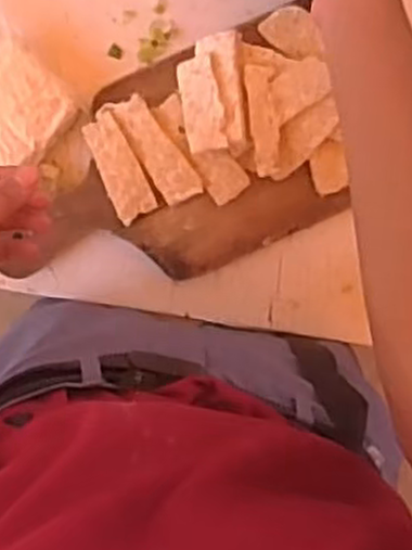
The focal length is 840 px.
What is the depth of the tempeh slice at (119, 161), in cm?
66.1
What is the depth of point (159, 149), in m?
0.660
